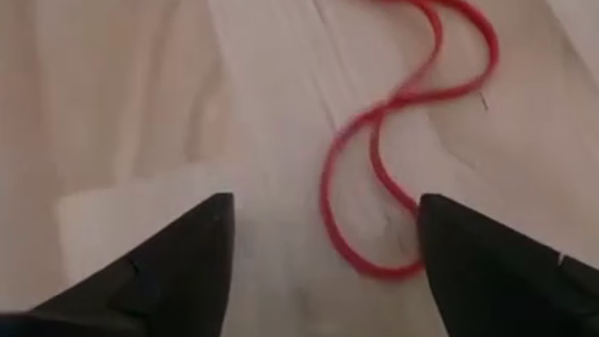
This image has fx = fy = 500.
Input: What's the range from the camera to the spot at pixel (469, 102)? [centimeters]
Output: roughly 12.6 centimeters
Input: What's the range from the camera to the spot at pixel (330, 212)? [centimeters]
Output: roughly 11.6 centimeters
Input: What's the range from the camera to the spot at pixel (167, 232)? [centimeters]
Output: roughly 8.6 centimeters
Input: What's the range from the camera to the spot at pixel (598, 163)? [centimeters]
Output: roughly 12.2 centimeters
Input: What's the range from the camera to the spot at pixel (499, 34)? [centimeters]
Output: roughly 13.3 centimeters
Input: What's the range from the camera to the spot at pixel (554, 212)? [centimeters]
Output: roughly 11.8 centimeters
